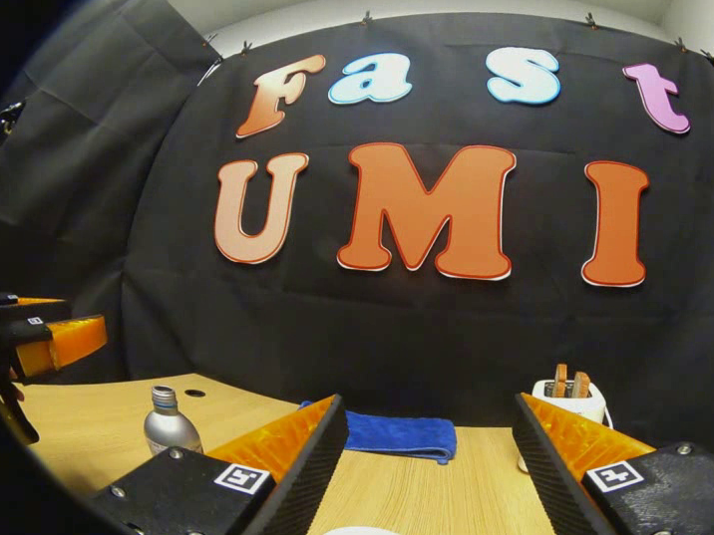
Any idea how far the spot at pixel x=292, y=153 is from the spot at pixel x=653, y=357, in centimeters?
97.6 centimeters
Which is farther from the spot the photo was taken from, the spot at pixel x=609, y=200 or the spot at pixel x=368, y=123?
the spot at pixel x=368, y=123
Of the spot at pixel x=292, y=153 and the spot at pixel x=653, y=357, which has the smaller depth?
the spot at pixel x=653, y=357
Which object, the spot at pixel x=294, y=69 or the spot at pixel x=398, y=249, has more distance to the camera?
the spot at pixel x=294, y=69
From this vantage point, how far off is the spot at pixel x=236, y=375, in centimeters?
73.9 centimeters
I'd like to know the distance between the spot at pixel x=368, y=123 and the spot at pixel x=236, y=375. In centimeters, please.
77.2 centimeters
